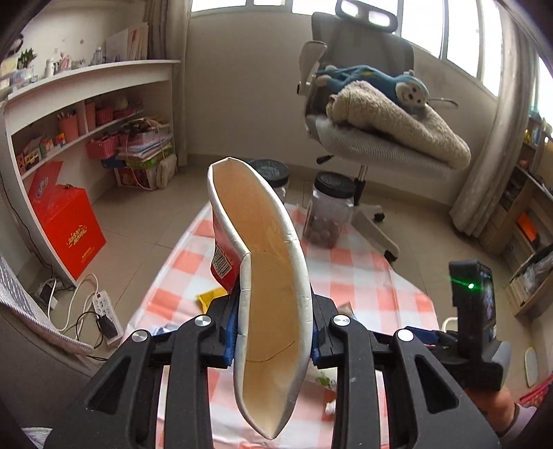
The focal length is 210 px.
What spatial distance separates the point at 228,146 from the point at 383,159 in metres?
1.055

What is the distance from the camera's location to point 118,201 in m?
1.016

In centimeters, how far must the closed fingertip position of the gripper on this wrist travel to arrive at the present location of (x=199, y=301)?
28.9

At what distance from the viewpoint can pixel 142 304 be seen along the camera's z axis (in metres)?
0.335

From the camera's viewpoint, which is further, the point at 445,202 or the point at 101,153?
the point at 445,202

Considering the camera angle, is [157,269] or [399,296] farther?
[157,269]

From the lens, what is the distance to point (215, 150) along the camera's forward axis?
1.304 meters

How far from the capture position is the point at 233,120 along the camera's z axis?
1166 millimetres

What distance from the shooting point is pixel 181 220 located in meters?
0.958

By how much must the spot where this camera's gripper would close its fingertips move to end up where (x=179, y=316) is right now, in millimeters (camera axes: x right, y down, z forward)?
(-166, 124, 203)

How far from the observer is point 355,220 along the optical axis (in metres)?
0.875

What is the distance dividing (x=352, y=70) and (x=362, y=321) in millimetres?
718

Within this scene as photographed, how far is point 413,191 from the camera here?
1266 mm

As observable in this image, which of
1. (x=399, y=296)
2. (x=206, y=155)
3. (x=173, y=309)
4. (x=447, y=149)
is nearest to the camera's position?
(x=173, y=309)

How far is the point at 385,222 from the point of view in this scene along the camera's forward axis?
3.598 ft

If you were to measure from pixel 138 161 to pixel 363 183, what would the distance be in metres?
1.116

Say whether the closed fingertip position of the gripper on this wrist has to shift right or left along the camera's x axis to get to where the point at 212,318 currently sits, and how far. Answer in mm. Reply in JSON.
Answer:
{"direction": "left", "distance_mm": 23}

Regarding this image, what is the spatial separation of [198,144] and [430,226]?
1639mm

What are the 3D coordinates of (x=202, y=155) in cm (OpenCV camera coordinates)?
(-47.4, -49.2, 132.7)

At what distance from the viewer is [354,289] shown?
421mm

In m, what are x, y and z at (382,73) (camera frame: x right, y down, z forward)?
(0.341, -0.482, 0.464)

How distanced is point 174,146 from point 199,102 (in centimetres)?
31.8

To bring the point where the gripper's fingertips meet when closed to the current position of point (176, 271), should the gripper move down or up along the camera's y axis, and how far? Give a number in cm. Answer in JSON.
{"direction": "down", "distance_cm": 5.5}

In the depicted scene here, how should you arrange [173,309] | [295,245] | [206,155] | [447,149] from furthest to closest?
[206,155] → [447,149] → [173,309] → [295,245]

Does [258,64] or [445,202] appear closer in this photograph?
[258,64]

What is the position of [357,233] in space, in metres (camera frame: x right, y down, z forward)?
(0.242, 0.013, 0.573)

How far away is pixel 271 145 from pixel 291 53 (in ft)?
1.965
